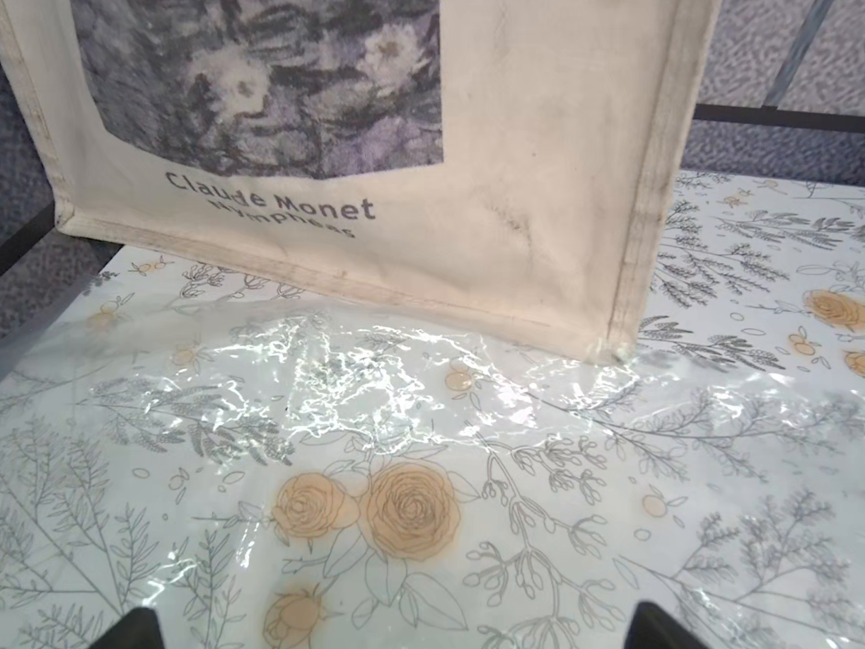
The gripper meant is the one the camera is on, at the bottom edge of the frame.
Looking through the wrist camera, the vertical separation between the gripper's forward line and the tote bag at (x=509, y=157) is 6.8 cm up.
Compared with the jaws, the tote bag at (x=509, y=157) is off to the right.
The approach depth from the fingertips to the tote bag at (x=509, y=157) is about 14.4 cm.
